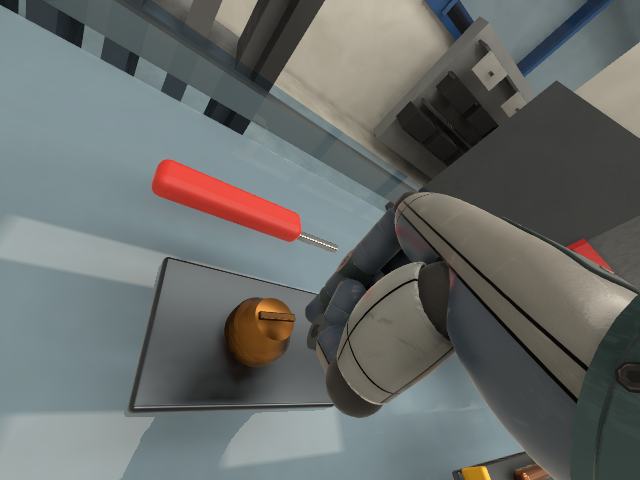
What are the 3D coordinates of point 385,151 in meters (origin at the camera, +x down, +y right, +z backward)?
(-1.245, 0.921, -4.057)

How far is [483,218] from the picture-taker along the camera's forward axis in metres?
0.085

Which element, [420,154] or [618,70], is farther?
[420,154]

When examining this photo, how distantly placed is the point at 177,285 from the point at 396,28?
3.840 metres

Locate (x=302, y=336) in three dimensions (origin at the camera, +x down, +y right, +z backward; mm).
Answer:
(74, -13, -220)

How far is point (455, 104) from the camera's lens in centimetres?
309.5

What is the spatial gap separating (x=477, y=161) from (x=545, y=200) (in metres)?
0.624

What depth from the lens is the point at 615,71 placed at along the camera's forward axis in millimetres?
1873

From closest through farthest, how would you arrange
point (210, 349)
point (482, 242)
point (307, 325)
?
point (482, 242)
point (210, 349)
point (307, 325)

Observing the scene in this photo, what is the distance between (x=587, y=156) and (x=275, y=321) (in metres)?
2.344

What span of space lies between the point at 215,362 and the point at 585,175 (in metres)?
2.317

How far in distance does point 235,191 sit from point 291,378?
0.499 ft

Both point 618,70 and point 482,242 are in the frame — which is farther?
point 618,70

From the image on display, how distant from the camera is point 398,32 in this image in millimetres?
3142

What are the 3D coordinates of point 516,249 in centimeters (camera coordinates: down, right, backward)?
(0.2, 4.6, -6.7)

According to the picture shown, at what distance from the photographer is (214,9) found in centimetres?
77.6

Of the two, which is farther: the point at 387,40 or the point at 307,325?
the point at 387,40

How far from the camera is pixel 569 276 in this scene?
2.27 inches

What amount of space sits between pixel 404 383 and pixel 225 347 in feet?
0.417

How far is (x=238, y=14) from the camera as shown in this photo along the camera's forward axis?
9.298ft

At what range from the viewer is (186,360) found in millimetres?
161

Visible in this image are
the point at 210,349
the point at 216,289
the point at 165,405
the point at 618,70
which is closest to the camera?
the point at 165,405

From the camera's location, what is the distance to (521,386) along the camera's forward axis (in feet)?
0.170
